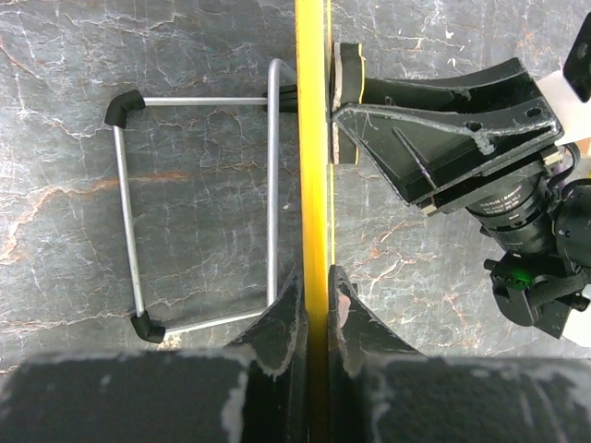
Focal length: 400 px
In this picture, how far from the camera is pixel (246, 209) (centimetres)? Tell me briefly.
The camera sees pixel (246, 209) at a depth of 29.0 centimetres.

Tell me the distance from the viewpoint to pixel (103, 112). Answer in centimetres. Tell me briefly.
Measured from the camera, pixel (103, 112) is 23.5 centimetres away.

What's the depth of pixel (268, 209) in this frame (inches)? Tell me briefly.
From the viewpoint of this photo, pixel (268, 209) is 11.4 inches away.

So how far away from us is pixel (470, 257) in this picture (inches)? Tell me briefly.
Looking through the camera, pixel (470, 257) is about 17.5 inches away.

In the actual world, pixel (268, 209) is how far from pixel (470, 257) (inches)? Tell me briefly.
The distance separating pixel (268, 209) and pixel (470, 257) is roughly 10.7 inches.

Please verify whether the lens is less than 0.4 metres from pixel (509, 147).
Yes

